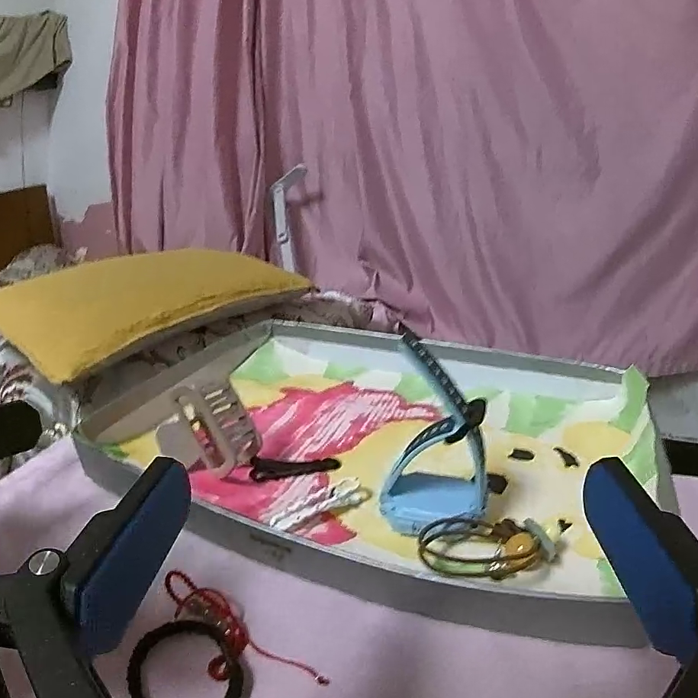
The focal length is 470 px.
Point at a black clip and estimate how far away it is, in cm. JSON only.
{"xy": [294, 468], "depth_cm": 27.8}
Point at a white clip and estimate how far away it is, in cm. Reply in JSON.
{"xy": [322, 501], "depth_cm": 25.0}
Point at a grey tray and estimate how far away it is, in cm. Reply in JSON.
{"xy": [455, 607], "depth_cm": 16.8}
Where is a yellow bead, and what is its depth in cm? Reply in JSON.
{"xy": [520, 545], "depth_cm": 19.8}
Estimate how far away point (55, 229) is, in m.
2.185
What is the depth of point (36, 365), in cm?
47.3
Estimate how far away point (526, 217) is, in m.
1.230
